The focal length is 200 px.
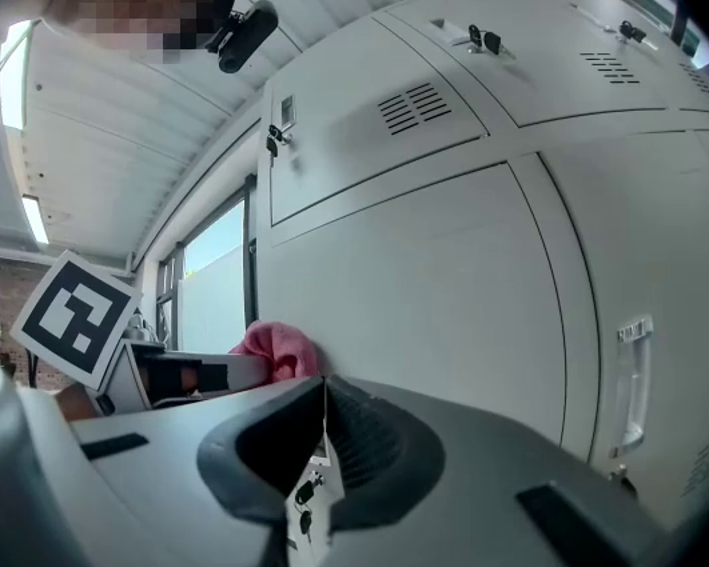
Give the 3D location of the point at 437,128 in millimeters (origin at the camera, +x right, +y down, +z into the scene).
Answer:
(84, -148, 164)

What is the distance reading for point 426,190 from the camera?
164 millimetres

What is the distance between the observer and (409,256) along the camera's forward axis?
0.166 m

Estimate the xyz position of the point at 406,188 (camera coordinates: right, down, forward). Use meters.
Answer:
(0.048, -0.085, 0.172)

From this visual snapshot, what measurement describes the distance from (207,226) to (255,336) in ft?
7.346

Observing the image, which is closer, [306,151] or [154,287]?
[306,151]

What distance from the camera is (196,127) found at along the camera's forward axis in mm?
1071

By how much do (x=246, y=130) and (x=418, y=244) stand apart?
1.638 metres

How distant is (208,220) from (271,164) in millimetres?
2062

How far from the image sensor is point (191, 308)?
1.766 metres

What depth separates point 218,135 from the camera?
44.41 inches

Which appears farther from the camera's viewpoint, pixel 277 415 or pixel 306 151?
pixel 306 151

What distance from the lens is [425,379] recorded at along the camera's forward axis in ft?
0.486

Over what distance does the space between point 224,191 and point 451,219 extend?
196.9 centimetres

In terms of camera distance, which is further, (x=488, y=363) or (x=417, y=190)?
(x=417, y=190)

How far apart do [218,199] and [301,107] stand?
5.981 ft

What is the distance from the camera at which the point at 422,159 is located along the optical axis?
16.8cm

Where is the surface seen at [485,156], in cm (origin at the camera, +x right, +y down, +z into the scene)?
(11.5, -10.6, 14.4)

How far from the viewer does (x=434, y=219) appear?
159mm

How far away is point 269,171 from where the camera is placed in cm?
26.3

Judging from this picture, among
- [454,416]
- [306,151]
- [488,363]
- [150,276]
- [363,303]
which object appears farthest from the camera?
[150,276]

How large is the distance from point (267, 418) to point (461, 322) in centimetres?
13.8

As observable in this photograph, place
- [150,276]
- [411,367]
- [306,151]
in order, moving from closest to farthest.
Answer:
[411,367], [306,151], [150,276]
